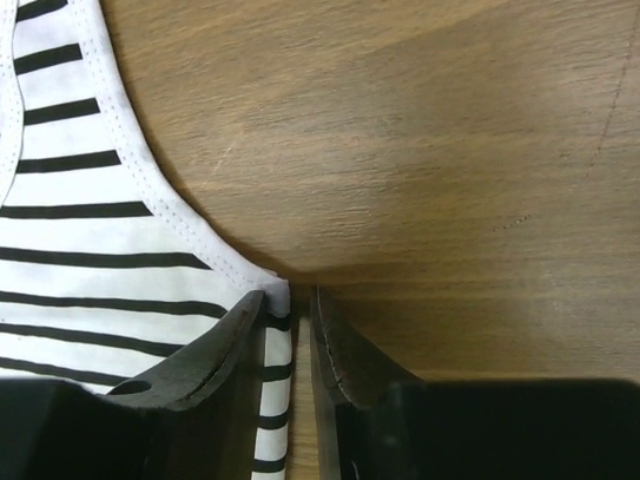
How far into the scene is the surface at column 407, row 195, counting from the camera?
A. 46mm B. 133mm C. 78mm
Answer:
B
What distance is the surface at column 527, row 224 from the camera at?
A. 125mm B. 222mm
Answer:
A
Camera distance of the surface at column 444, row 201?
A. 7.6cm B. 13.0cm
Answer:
B
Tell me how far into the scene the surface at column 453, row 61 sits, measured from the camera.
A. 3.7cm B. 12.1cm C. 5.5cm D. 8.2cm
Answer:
B
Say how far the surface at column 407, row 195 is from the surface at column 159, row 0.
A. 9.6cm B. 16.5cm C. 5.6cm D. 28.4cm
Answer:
A
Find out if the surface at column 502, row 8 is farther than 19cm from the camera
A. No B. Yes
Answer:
A
